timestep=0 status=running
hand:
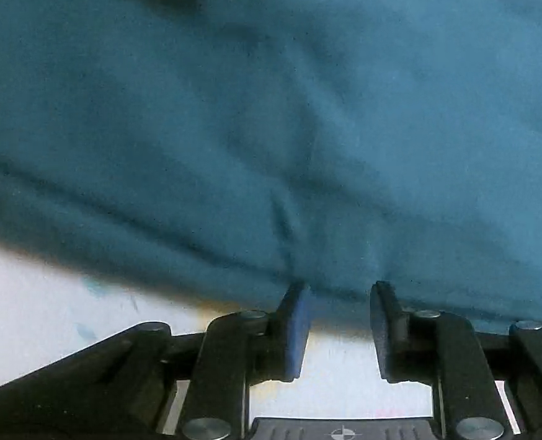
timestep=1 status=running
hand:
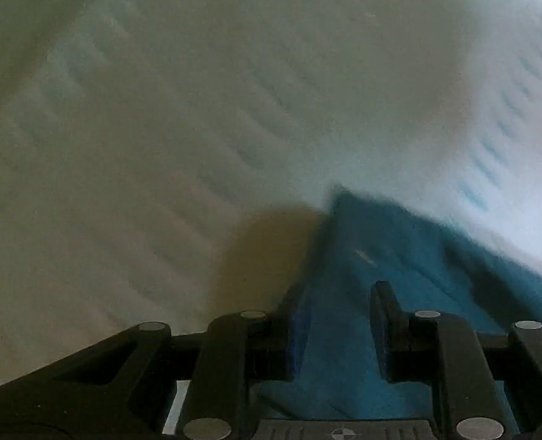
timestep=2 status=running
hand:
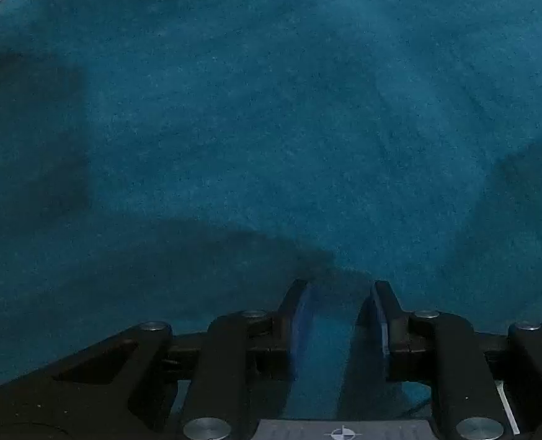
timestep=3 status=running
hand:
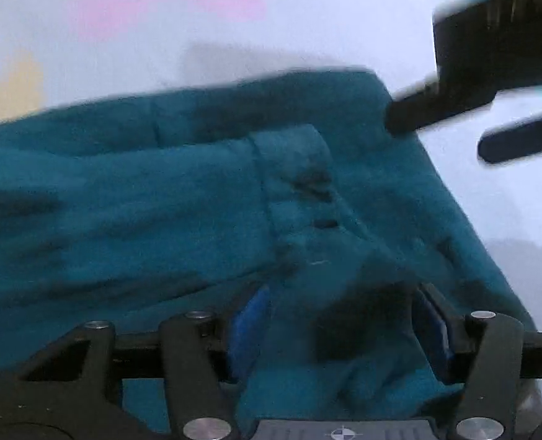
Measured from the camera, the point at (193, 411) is 70 millimetres away.
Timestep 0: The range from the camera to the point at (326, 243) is 210 millimetres.
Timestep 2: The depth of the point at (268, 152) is 151 millimetres.
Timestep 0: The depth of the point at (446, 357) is 81 millimetres.
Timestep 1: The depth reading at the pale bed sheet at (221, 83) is 299 millimetres.
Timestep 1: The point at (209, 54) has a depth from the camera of 303 millimetres.
